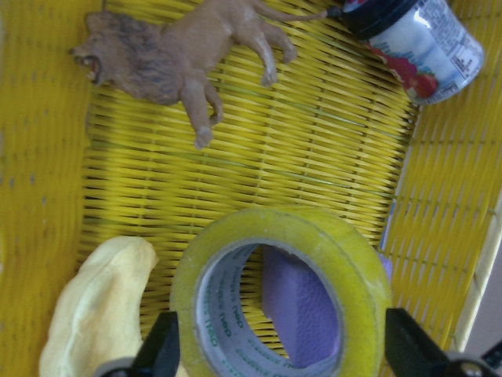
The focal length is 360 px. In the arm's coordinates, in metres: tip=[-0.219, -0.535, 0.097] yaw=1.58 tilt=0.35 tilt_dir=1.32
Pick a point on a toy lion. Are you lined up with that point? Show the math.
Toy lion: pixel (159, 63)
Spot straight below the gripper: (238, 267)
Offset right in the image ≈ -0.039 m
Offset up in the image ≈ 0.114 m
Image right, in the arm's axes = (cos(yaw), sin(yaw)) = (cos(1.58), sin(1.58)) = (-0.009, 1.000)
Image up, in the arm's axes = (-sin(yaw), cos(yaw)) = (-1.000, -0.009)
Move = offset right × image right + offset up × image up = -0.039 × (-0.009, 1.000) + 0.114 × (-1.000, -0.009) = (-0.114, -0.040) m
Target = tip + move = (-0.219, -0.535) + (-0.114, -0.040) = (-0.333, -0.575) m
Length of the move = √((-0.114)² + (-0.040)²) = 0.121 m
Lined up (within 0.02 m)? 0.121 ≥ 0.02, so no
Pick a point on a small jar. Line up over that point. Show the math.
Small jar: pixel (419, 38)
Spot straight below the gripper: (238, 267)
Offset right in the image ≈ 0.106 m
Offset up in the image ≈ 0.130 m
Image right, in the arm's axes = (cos(yaw), sin(yaw)) = (cos(1.58), sin(1.58)) = (-0.009, 1.000)
Image up, in the arm's axes = (-sin(yaw), cos(yaw)) = (-1.000, -0.009)
Move = offset right × image right + offset up × image up = 0.106 × (-0.009, 1.000) + 0.130 × (-1.000, -0.009) = (-0.131, 0.105) m
Target = tip + move = (-0.219, -0.535) + (-0.131, 0.105) = (-0.350, -0.430) m
Length of the move = √((-0.131)² + 0.105²) = 0.168 m
Lined up before the move (within 0.02 m)? 0.168 ≥ 0.02, so no
